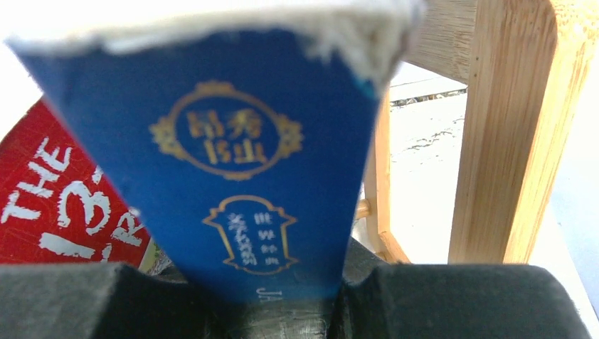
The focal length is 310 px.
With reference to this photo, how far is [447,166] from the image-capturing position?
31.7cm

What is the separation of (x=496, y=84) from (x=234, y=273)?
0.296 feet

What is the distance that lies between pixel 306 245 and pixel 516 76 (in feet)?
0.243

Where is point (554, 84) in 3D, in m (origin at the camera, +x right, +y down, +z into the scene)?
(0.063, -0.021, 0.075)

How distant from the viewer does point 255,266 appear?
0.210ft

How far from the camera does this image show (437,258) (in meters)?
0.291

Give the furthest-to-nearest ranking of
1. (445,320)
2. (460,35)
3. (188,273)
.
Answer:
(460,35) → (188,273) → (445,320)

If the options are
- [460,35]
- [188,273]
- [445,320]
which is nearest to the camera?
[445,320]

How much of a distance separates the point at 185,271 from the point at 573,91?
0.339 feet

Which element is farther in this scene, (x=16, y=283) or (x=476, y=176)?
(x=476, y=176)

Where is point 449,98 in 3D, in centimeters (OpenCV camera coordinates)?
(16.7, -7.9, 34.0)

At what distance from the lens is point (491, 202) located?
0.103 metres

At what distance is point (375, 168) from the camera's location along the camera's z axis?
8.74 inches

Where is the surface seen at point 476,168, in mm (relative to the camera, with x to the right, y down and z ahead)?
(62, 0, 108)

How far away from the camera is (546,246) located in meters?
0.297

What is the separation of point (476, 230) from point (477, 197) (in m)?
0.014

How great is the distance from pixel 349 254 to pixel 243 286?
3.1cm

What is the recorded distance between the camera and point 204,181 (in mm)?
47

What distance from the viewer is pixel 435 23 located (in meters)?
0.115

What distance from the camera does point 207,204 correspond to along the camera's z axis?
0.051 metres

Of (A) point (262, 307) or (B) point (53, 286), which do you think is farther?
(A) point (262, 307)

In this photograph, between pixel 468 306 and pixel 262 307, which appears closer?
pixel 468 306
